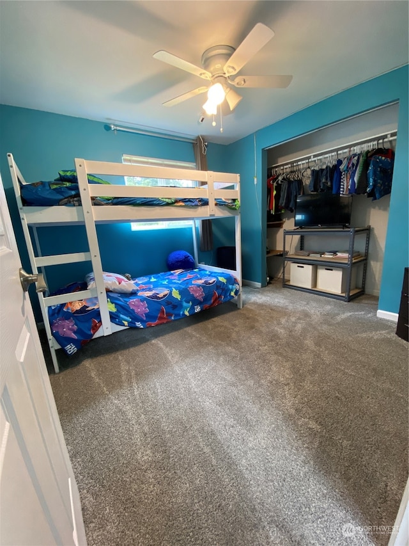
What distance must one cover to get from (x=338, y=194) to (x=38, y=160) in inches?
150

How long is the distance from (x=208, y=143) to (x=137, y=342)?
3.38 meters

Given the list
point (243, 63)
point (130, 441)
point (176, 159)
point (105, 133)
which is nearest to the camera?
point (130, 441)

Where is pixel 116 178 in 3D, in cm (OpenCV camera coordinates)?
(-121, -129, 297)

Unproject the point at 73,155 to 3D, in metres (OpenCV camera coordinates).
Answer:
(-1.62, -1.46, 2.69)

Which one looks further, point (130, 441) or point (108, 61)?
point (108, 61)

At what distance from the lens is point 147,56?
1.78 meters

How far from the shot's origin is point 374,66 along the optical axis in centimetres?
200

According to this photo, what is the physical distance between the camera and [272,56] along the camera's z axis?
185cm

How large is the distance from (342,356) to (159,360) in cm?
152

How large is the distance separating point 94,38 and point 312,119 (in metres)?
2.40

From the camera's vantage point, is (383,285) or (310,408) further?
(383,285)

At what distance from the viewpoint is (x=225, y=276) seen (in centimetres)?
267

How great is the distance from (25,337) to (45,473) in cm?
32

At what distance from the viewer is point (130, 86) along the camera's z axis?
2.14m

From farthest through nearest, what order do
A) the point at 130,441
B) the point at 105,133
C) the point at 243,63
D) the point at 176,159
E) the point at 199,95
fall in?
1. the point at 176,159
2. the point at 105,133
3. the point at 199,95
4. the point at 243,63
5. the point at 130,441

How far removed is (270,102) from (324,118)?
0.68 m

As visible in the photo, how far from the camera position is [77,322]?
177 cm

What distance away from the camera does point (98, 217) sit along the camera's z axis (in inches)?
69.5

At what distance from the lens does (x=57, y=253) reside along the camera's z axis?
2.70 metres

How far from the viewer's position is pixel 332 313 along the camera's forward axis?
2553 millimetres

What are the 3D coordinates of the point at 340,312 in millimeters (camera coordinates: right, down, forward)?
(1620, 473, 2578)

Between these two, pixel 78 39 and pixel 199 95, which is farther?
pixel 199 95
